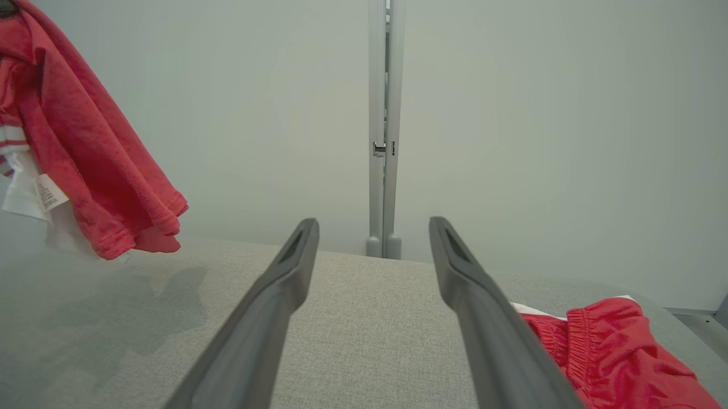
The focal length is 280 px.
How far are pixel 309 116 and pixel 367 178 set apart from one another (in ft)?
0.68

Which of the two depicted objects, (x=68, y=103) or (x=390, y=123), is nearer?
(x=68, y=103)

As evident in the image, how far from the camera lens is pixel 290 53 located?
626mm

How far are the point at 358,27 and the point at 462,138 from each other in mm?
332

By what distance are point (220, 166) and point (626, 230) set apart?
1.05 meters

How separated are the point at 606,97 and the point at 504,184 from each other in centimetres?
26.5

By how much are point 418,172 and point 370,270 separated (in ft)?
1.14

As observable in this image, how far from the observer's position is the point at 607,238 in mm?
664

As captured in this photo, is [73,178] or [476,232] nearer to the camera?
[73,178]

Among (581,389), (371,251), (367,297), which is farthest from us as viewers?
(371,251)

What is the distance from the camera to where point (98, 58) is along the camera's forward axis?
71.1 centimetres

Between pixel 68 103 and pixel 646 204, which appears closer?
pixel 68 103

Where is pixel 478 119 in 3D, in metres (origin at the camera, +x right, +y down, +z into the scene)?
(0.259, -0.187, 0.619)

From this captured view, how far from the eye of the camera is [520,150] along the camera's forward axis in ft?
2.06

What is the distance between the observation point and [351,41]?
59.6cm

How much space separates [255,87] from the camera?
668 millimetres

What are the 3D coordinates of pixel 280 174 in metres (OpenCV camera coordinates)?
(-0.218, -0.077, 0.741)

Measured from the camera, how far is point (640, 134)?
570mm

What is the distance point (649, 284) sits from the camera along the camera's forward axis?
2.251 feet

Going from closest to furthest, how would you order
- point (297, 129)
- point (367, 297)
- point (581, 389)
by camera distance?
point (581, 389)
point (367, 297)
point (297, 129)

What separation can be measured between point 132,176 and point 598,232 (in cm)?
89.1

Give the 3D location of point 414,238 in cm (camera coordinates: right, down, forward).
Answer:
(14.2, 9.6, 75.6)

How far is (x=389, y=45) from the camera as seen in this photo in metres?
0.59
